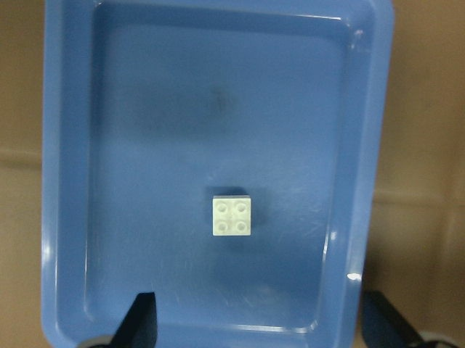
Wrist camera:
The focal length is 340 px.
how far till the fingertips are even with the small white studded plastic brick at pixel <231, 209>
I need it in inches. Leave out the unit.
4.9
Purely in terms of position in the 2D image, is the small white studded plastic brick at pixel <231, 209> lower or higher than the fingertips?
higher
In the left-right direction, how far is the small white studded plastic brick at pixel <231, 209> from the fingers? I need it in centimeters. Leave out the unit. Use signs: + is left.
1.6
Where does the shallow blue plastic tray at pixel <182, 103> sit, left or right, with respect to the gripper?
left
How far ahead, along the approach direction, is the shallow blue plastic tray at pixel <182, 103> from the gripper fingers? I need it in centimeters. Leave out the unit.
14.4
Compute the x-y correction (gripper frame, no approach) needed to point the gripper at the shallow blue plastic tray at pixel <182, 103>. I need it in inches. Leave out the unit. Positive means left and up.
2.3, 4.1
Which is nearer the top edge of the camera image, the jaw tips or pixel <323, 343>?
the jaw tips
